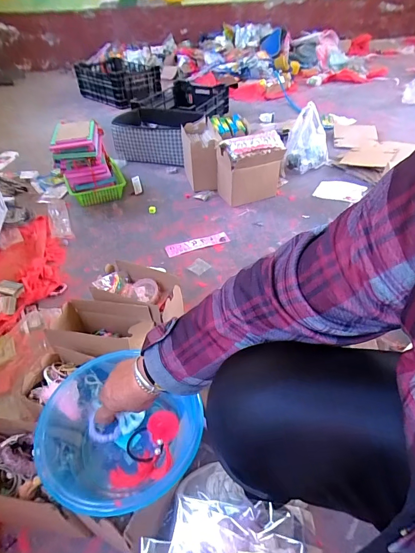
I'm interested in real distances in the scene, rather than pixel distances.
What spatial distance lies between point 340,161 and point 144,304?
1.401 m

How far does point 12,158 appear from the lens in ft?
6.294

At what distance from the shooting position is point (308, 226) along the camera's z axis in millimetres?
1331

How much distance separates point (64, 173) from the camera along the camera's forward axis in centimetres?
139.6

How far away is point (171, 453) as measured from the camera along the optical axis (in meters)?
0.498

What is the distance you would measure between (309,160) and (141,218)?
2.936ft

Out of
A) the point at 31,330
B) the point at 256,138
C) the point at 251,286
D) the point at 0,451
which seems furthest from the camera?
the point at 256,138

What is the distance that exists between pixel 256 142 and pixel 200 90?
1563mm

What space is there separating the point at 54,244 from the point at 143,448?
3.093 feet

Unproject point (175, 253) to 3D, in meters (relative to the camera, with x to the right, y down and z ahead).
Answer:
(-0.113, -0.081, 1.199)

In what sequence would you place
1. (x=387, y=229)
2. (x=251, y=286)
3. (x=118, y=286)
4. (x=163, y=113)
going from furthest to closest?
(x=163, y=113)
(x=118, y=286)
(x=251, y=286)
(x=387, y=229)

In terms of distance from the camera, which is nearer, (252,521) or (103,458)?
(252,521)

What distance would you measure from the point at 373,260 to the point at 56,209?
1.489 meters

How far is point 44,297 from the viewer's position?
1049 millimetres

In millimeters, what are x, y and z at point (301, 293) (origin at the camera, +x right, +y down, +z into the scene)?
(80, 15, 287)

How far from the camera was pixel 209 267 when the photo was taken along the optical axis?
1.130 metres

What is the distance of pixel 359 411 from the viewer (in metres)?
0.294

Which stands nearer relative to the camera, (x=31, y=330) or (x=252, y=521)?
(x=252, y=521)

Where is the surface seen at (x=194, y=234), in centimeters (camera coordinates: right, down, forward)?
(-5.0, -16.2, 128.9)

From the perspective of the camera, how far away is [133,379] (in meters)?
0.469

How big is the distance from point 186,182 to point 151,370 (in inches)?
53.04

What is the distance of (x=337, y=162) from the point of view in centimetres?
170.0

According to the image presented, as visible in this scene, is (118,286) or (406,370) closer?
(406,370)
